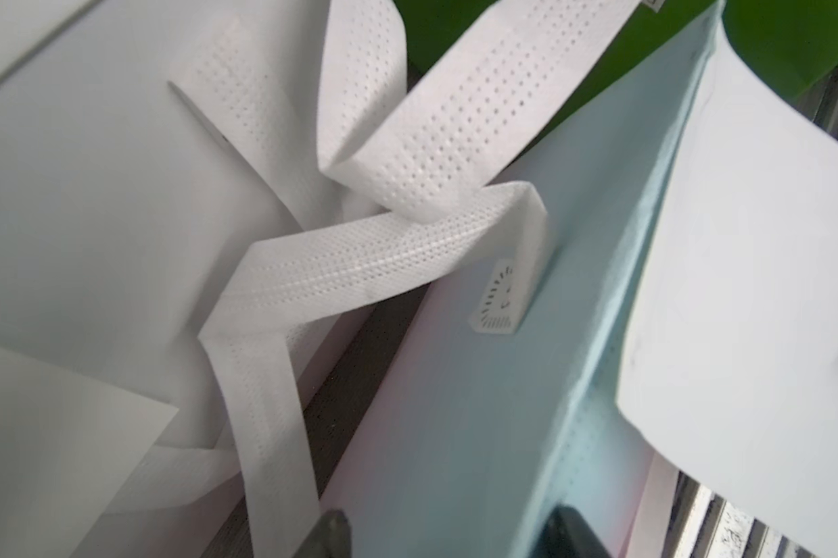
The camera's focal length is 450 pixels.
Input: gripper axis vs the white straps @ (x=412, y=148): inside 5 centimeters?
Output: no
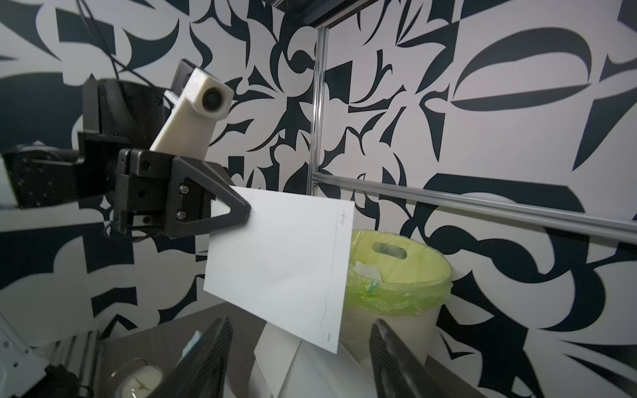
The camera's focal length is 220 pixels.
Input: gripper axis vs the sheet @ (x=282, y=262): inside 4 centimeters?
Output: yes
